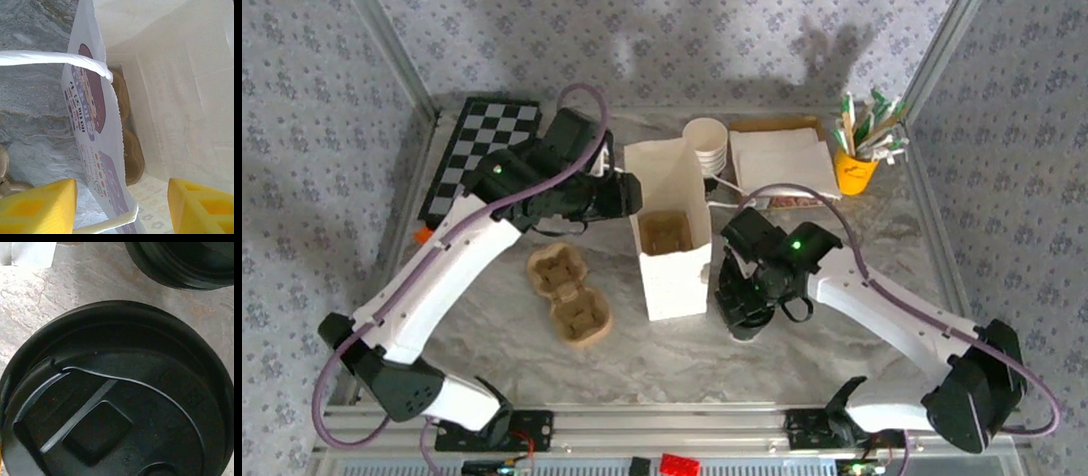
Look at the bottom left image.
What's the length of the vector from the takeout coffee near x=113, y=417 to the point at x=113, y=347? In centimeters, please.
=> 2.2 cm.
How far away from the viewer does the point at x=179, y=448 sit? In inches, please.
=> 3.6 in.
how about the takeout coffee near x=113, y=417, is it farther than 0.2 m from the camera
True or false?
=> False.
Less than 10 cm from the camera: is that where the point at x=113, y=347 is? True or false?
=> True.
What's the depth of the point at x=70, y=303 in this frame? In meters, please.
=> 0.201 m.
